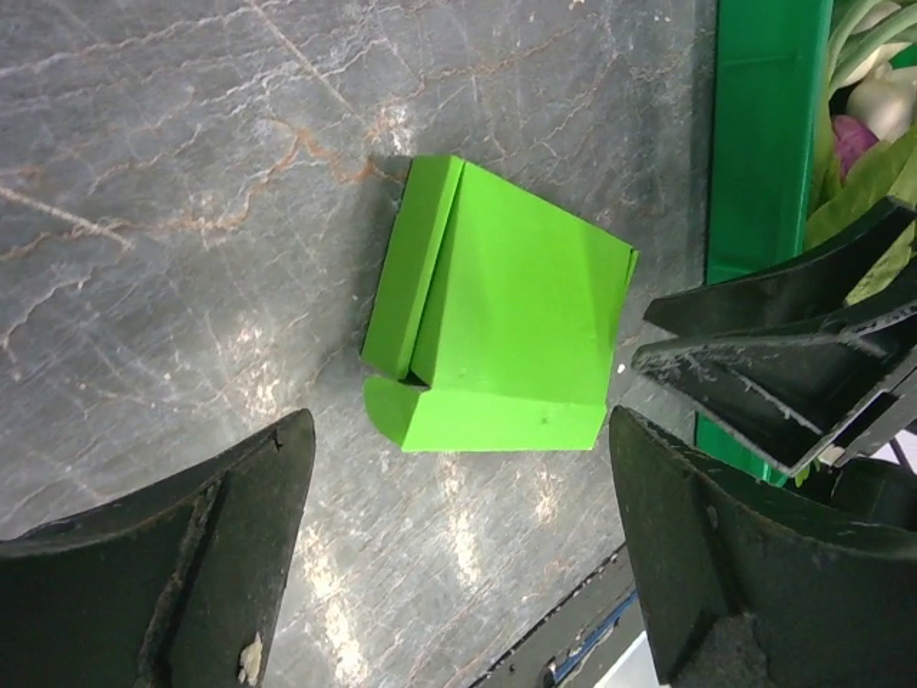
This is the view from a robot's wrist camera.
Q1. To get to the paper box seen at (502,293), must the green crate seen at (771,43) move right or left in the picture?
a) right b) left
A1. b

Q2. If the gripper moves 10 cm forward, will its fingertips overshoot the green crate seen at (771,43)?
a) Yes b) No
A2. b

Q3. To drag the green crate seen at (771,43) across to the paper box seen at (502,293), does it go up or down in the image?
a) down b) up
A3. a

Q4. Would going 4 cm forward take the gripper's fingertips beyond the paper box seen at (502,293)?
a) Yes b) No
A4. b

